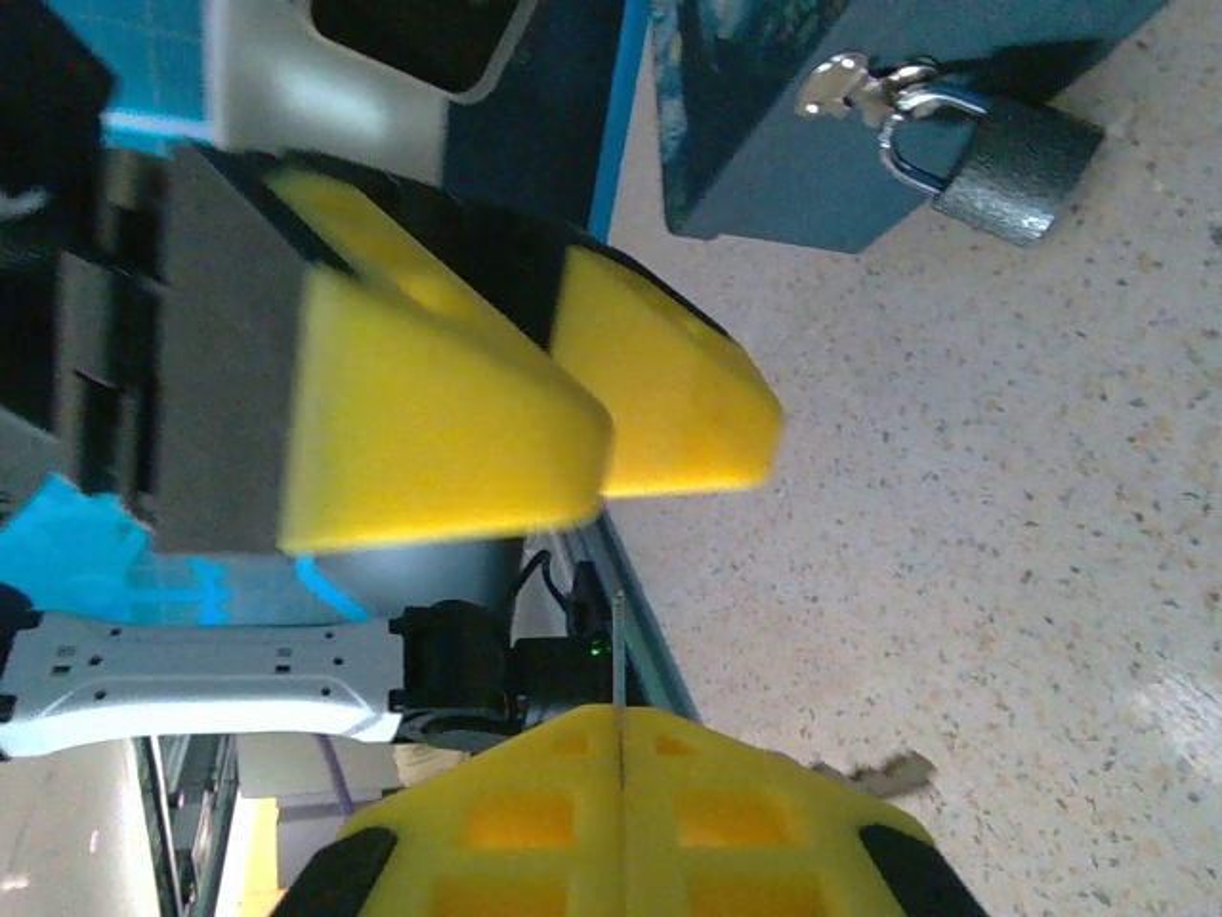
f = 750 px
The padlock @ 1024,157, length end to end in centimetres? Approximately 4.8 cm
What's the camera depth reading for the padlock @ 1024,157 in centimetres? Approximately 18.5 cm
